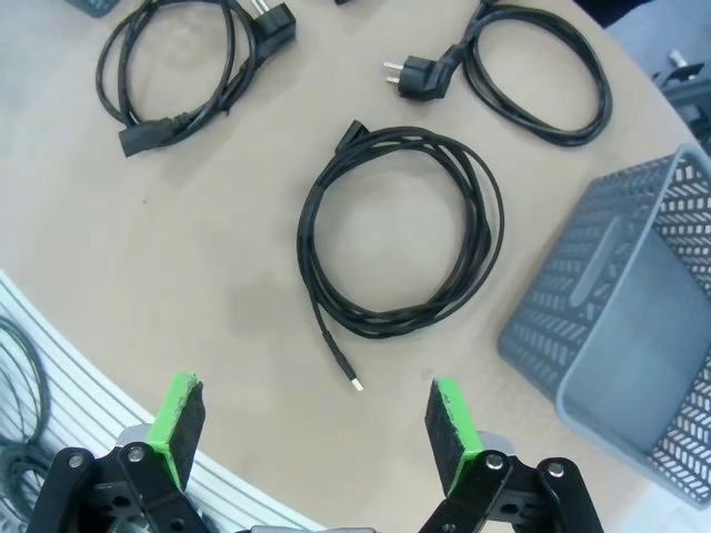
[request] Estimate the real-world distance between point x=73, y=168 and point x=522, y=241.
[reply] Roughly 433 millimetres
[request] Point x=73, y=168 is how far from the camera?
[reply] Roughly 321 millimetres
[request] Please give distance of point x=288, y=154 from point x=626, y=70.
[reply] Roughly 367 millimetres
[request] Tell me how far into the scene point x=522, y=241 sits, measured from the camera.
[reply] Roughly 333 millimetres
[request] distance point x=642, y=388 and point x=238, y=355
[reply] Roughly 418 millimetres
